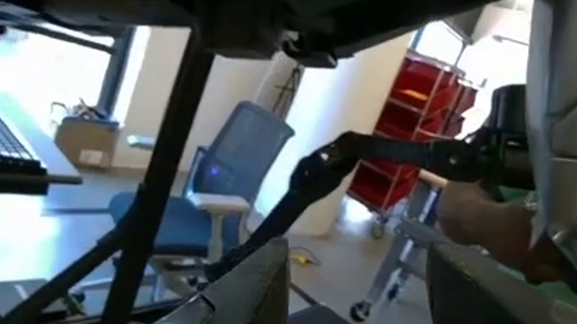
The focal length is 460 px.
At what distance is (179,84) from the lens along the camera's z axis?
2.087ft

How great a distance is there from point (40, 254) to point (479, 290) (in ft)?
8.07

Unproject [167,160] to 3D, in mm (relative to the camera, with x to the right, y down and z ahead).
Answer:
(-171, -2, 663)

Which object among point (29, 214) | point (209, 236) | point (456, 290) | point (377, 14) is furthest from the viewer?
point (29, 214)

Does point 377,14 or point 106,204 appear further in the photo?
point 106,204

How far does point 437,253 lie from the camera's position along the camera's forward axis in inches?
3.57

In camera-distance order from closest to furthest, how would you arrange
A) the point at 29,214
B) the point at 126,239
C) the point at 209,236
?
the point at 126,239
the point at 209,236
the point at 29,214

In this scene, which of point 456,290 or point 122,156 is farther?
point 122,156

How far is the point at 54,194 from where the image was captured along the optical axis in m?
2.82

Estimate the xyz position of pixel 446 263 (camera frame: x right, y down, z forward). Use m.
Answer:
(0.030, 0.019, 0.085)

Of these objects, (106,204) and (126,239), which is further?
(106,204)

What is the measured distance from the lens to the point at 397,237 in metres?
2.79

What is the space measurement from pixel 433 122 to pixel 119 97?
2.74m

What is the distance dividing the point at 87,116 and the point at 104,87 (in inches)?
11.20

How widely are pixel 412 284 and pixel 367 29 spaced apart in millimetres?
3388

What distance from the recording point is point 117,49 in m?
3.38

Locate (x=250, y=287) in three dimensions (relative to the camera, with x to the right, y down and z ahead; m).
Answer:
(-0.006, 0.021, 0.076)

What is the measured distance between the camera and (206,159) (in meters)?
2.35

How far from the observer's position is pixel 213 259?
6.081 ft

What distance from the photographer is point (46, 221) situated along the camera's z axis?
97.97 inches

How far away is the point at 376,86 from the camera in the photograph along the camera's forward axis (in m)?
3.42

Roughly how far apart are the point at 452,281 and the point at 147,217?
2.120 feet

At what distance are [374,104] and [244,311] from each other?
3.52 m
